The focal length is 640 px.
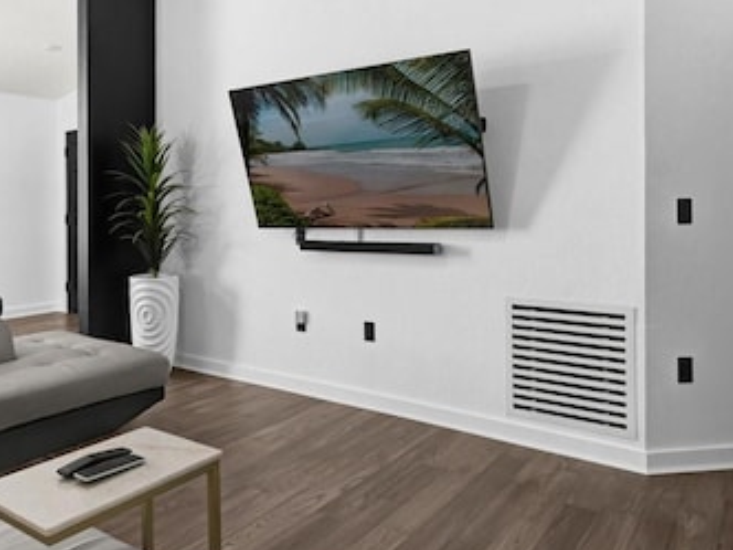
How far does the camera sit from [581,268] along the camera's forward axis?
3.15m

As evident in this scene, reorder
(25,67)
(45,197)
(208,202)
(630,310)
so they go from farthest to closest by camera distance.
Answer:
(45,197) > (25,67) > (208,202) > (630,310)

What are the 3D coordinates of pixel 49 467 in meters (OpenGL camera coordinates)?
(-0.84, -0.50, -1.69)

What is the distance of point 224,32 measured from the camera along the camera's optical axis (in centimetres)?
422

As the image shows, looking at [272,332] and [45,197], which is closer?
[272,332]

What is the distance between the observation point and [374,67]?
131 inches

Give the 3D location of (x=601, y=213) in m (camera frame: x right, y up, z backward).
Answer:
(1.08, 0.30, -3.06)

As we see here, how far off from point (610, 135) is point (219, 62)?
2634mm

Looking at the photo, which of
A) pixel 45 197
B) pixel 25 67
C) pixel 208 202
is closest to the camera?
pixel 208 202

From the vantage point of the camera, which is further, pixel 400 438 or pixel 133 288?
pixel 133 288

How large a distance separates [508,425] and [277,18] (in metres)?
2.79

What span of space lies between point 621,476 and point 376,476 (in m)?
1.07

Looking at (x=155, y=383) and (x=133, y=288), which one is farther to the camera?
(x=133, y=288)

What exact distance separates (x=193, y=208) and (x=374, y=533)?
111 inches

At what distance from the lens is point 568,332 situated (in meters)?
3.21

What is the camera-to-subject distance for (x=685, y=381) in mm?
3077

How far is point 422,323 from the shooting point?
3636 mm

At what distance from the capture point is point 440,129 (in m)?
3.25

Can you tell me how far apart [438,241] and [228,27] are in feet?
6.98

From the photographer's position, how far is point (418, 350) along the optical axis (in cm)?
366

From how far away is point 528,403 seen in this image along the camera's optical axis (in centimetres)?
334

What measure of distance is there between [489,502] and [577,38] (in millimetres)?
2107

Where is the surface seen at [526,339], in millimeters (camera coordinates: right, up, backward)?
(781, -301, -3317)
